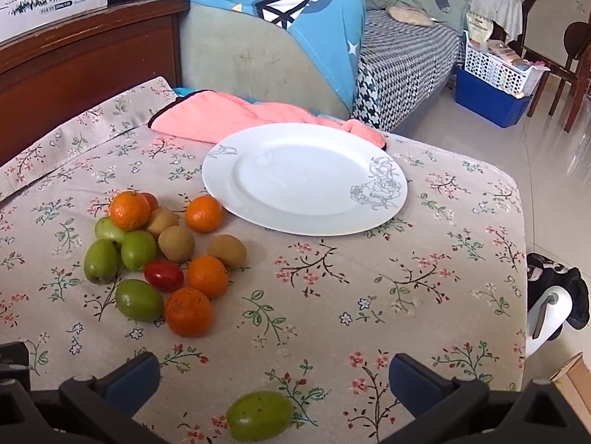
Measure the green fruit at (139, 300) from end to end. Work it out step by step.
Real size ≈ 2.8 cm
Edges: (139, 279), (139, 321)
Size in pixels = 321 - 279 = 42 px
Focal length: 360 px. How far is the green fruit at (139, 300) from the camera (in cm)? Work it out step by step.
Depth = focal length * real size / size in pixels = 360 * 2.8 / 42 = 24.0 cm
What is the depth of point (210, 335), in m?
0.229
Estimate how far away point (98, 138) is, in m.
0.422
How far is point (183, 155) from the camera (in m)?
0.385
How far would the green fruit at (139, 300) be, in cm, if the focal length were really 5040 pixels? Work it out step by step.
Depth = focal length * real size / size in pixels = 5040 * 2.8 / 42 = 336.0 cm
